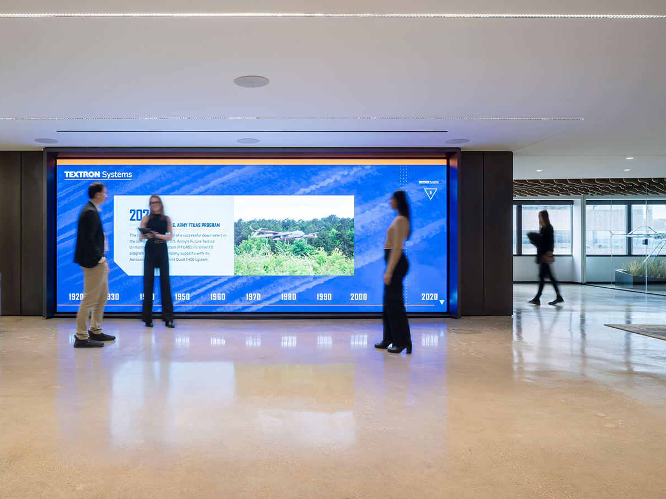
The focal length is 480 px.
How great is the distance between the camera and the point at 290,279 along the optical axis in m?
7.34

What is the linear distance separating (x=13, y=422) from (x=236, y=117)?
3.76m

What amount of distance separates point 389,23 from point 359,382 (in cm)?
255

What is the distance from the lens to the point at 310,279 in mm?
7311

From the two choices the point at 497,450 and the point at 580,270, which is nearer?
the point at 497,450

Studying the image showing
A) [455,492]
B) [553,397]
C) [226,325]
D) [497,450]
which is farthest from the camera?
[226,325]

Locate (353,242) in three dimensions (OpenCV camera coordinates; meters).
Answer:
(0.32, -0.11, 7.29)

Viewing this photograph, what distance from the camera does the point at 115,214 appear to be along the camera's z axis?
7411mm

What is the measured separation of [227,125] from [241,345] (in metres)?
2.66

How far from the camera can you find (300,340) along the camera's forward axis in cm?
540

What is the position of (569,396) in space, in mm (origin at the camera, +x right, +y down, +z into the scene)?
(1611, 1001, 3169)

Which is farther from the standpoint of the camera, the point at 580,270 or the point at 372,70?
the point at 580,270

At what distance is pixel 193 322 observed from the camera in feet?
22.7

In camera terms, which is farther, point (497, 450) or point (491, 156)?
point (491, 156)

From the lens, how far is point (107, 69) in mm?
4145

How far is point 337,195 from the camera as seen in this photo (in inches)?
288

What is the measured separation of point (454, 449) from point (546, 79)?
3326 mm

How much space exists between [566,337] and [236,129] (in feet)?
15.5

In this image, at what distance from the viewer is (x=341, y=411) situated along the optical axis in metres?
2.97

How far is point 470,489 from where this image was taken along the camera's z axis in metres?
1.98

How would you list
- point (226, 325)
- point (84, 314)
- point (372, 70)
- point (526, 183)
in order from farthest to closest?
1. point (526, 183)
2. point (226, 325)
3. point (84, 314)
4. point (372, 70)

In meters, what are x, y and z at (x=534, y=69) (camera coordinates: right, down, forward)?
(1.69, -1.51, 3.92)

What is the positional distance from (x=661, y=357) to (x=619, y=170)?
6.46 meters
